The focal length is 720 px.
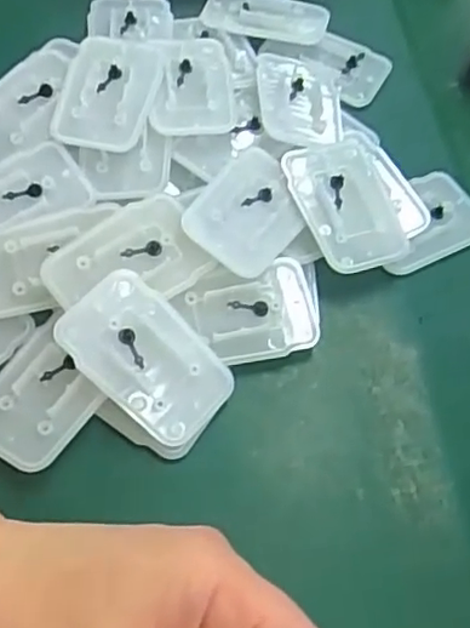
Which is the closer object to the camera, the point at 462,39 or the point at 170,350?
the point at 170,350

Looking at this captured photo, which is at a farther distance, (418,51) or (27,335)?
(418,51)

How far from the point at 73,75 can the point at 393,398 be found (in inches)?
8.54

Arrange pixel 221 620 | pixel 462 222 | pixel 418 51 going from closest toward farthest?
1. pixel 221 620
2. pixel 462 222
3. pixel 418 51

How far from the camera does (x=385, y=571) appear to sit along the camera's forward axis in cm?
27.3

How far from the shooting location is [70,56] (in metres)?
0.37

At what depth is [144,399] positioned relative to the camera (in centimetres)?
28.8

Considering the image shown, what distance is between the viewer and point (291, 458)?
11.55 inches

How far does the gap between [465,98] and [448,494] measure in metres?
0.24

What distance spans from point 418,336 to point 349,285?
0.04m

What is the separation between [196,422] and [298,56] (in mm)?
212

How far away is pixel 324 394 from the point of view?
310 mm

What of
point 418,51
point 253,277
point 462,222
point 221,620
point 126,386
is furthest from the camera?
point 418,51

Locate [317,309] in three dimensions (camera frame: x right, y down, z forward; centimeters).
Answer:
(3.7, -0.2, 32.3)

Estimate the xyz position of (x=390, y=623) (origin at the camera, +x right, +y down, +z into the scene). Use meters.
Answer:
(0.058, 0.116, 0.262)

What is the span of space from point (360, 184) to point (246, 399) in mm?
118

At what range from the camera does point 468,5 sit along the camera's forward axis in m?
0.47

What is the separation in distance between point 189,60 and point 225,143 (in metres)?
0.05

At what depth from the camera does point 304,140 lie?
355 millimetres

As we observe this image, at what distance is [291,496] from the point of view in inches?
11.28

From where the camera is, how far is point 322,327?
327mm

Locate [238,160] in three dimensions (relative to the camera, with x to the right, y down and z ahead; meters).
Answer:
(0.001, -0.071, 0.342)
